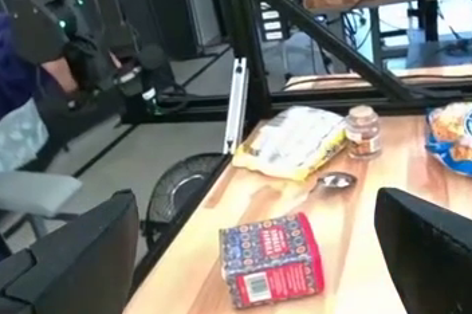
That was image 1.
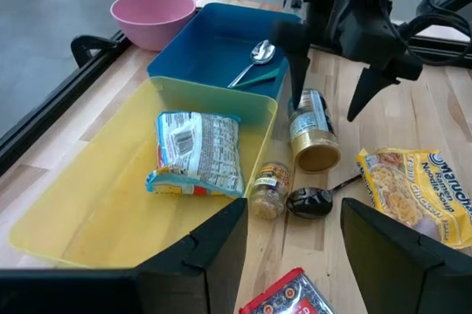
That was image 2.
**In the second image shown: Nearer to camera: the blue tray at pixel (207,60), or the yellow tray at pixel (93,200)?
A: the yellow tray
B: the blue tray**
A

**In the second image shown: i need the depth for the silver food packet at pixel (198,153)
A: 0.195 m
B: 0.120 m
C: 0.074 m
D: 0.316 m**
D

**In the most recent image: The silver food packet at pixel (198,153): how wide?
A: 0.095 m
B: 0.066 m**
A

